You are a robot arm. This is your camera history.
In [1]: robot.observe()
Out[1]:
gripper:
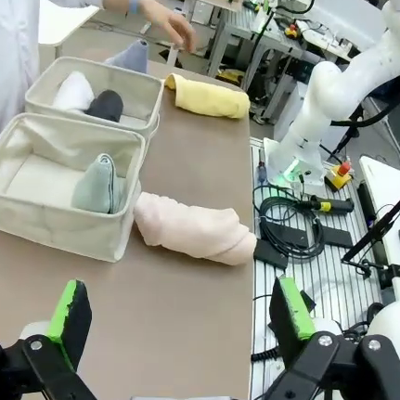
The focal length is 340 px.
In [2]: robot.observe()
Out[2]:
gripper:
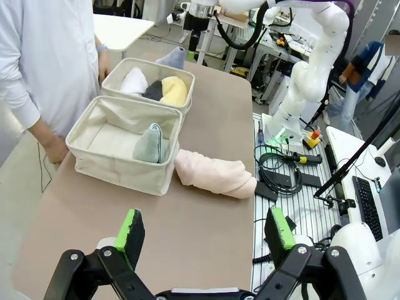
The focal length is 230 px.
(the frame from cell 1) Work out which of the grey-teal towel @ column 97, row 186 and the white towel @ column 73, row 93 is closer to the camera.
The grey-teal towel is the nearer one.
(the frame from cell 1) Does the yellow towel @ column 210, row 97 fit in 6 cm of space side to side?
Nope
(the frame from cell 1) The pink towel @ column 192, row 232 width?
I'd put it at 9.2 cm.
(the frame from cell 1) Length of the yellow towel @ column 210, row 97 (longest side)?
Probably 26.0 cm.
